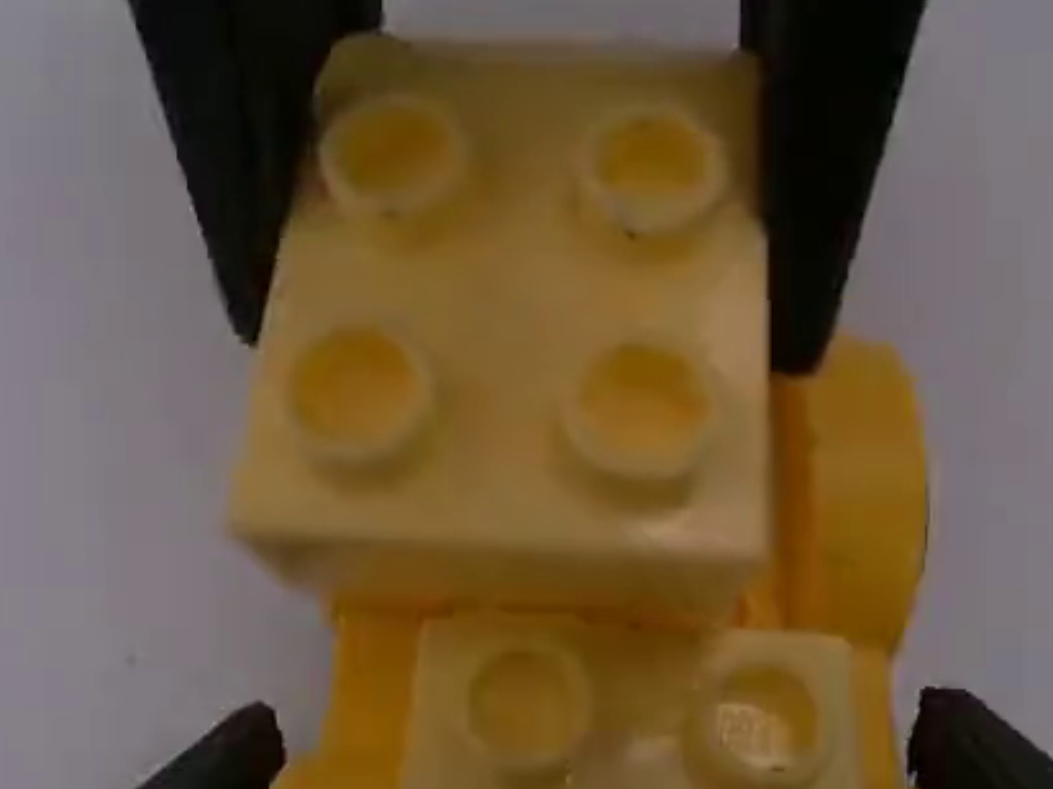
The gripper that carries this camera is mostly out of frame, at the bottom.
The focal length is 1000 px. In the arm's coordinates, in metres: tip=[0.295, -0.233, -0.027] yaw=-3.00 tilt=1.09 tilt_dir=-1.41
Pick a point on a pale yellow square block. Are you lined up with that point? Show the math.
Pale yellow square block: at (506, 454)
Where the gripper would land, going straight down: (603, 754)
Gap right in the image: about -0.005 m
Gap up in the image: about 0.007 m
Image right, in the arm's axes = (cos(yaw), sin(yaw)) = (cos(-3.00), sin(-3.00)) = (-0.990, -0.141)
Image up, in the arm's axes = (-sin(yaw), cos(yaw)) = (0.141, -0.990)
Move = gap right * image right + gap up * image up = -0.005 * (-0.990, -0.141) + 0.007 * (0.141, -0.990) = (0.006, -0.006) m
Goal = tip + move = (0.295, -0.233) + (0.006, -0.006) = (0.301, -0.239) m
Length of the move = sqrt(0.006^2 + (-0.006)^2) = 0.008 m
Lined up (within 0.02 m)? 0.008 < 0.02, so yes
